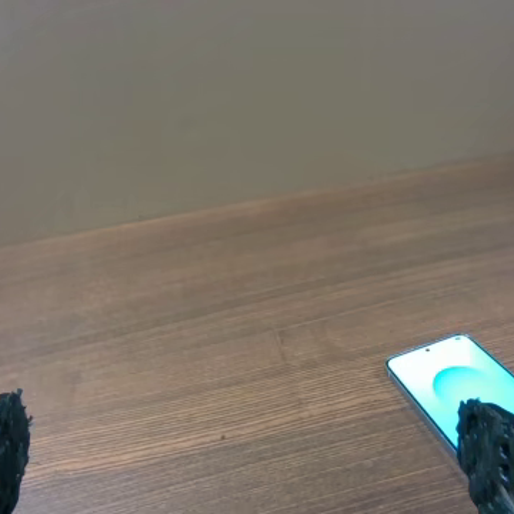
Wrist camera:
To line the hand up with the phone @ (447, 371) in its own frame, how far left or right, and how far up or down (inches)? It's 5.3in right and 5.4in down.
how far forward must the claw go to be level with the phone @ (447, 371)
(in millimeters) The phone @ (447, 371) is 181mm ahead.
